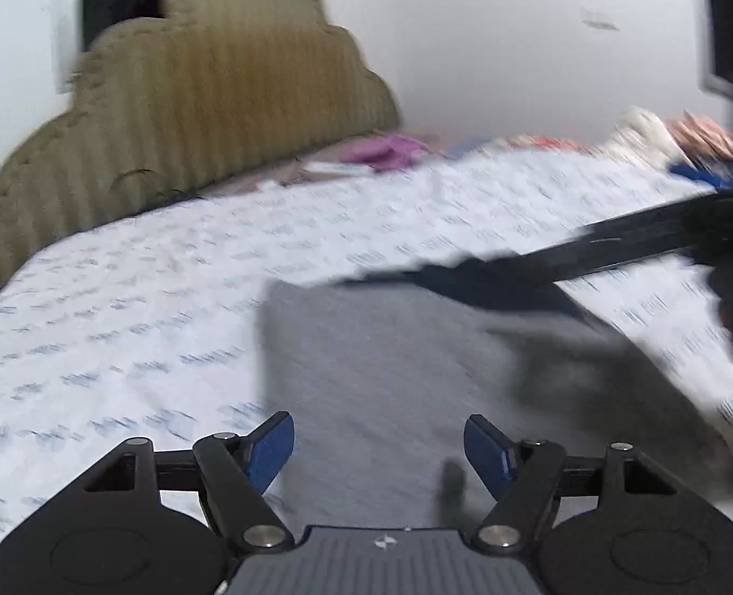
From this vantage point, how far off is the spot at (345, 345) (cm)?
Somewhere near 22.4 cm.
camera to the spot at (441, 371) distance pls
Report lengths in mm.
Close to 199 mm.
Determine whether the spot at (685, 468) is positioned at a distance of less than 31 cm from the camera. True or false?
True
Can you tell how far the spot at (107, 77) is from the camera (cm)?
I'd estimate 73.4 cm.
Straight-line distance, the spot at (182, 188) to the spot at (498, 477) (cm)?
About 115.0 cm.
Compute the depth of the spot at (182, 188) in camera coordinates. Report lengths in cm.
Its depth is about 103.1 cm.
